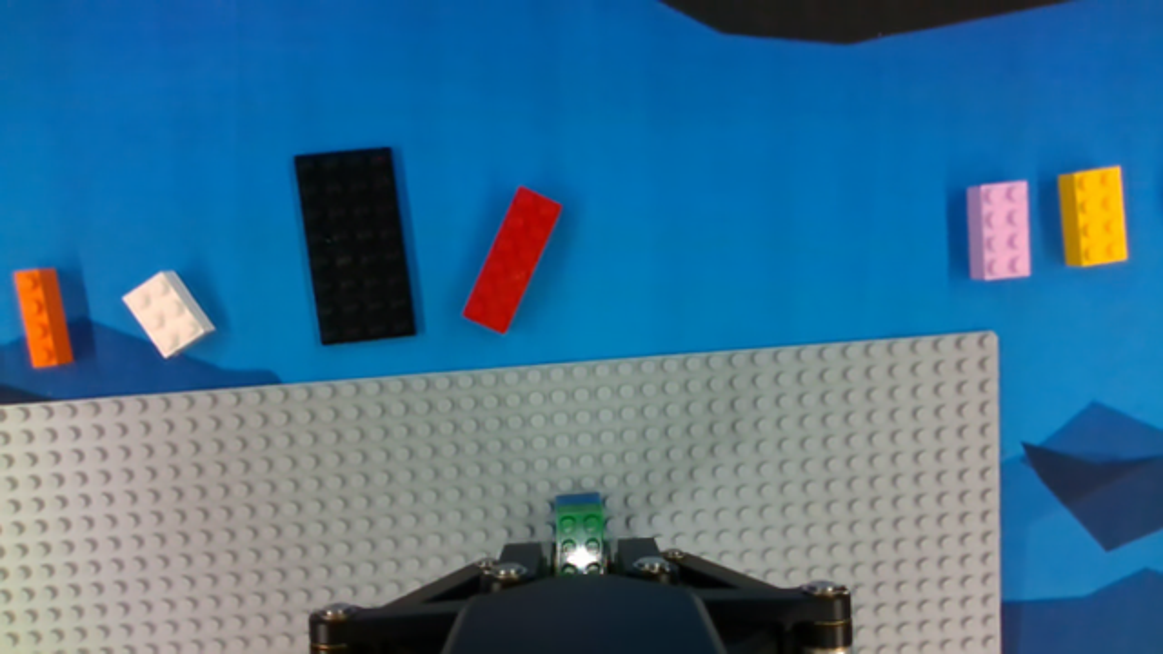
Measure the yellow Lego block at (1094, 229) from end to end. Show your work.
Physical size ≈ 3.1 cm
Opposite edges: (1089, 171), (1097, 263)
Size in pixels = √((1097 - 1089)² + (263 - 171)²) = 92 px
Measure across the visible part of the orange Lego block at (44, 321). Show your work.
Physical size ≈ 3.2 cm
Opposite edges: (34, 270), (53, 366)
Size in pixels = √((53 - 34)² + (366 - 270)²) = 98 px
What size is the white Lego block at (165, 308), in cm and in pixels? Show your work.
Physical size ≈ 2.4 cm
Opposite edges: (147, 282), (191, 345)
Size in pixels = √((191 - 147)² + (345 - 282)²) = 77 px
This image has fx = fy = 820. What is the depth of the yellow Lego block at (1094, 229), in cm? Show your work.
Depth = focal length · physical size / size in pixels = 820 · 3.1 / 92 = 27.6 cm
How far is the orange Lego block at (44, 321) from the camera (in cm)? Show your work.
Depth = focal length · physical size / size in pixels = 820 · 3.2 / 98 = 26.8 cm
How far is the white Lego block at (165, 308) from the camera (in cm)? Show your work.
Depth = focal length · physical size / size in pixels = 820 · 2.4 / 77 = 25.6 cm
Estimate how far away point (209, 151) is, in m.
0.274
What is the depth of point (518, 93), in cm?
27.6
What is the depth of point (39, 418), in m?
0.279
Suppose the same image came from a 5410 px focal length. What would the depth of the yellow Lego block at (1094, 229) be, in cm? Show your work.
Depth = focal length · physical size / size in pixels = 5410 · 3.1 / 92 = 182.3 cm
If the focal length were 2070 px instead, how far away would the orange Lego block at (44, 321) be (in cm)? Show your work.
Depth = focal length · physical size / size in pixels = 2070 · 3.2 / 98 = 67.6 cm
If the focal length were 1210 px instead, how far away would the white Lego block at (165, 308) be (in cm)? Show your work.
Depth = focal length · physical size / size in pixels = 1210 · 2.4 / 77 = 37.7 cm
